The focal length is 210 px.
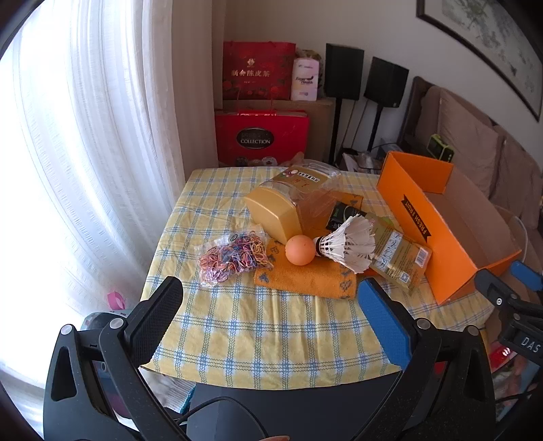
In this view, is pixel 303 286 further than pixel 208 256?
No

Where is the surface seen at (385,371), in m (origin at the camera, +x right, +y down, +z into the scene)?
(0.135, 0.177, 0.167)

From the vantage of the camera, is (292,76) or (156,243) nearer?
(156,243)

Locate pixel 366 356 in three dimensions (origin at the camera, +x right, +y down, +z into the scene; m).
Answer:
(0.109, 0.156, 0.181)

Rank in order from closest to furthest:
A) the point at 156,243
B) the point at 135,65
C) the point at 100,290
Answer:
the point at 135,65
the point at 100,290
the point at 156,243

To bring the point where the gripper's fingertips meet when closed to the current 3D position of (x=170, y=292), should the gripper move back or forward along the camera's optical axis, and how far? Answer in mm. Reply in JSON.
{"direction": "back", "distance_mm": 42}

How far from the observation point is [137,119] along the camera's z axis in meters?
0.27

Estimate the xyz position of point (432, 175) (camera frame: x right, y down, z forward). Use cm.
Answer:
(40.2, -10.7, 39.4)

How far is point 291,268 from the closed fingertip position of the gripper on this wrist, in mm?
131

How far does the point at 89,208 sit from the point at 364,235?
0.46 metres

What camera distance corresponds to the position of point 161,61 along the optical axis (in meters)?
0.23

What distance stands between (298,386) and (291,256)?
0.509ft

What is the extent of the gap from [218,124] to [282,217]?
467 mm

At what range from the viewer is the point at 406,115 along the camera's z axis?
862 mm

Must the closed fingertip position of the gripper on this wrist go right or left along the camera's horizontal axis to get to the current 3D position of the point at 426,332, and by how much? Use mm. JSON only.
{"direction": "right", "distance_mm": 61}

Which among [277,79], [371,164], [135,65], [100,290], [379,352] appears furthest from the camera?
[371,164]

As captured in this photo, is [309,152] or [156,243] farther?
[309,152]

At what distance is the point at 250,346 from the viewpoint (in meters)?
0.20

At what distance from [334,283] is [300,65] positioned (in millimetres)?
685

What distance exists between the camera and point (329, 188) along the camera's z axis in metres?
0.28

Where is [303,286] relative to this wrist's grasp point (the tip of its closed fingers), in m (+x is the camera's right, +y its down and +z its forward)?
(0.040, 0.044, 0.106)

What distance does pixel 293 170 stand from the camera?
0.32m

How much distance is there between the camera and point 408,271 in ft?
0.75

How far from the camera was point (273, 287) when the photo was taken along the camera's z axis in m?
0.24

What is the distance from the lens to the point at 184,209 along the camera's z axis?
0.35 m

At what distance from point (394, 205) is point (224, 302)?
0.34m

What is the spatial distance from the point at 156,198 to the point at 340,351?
424mm
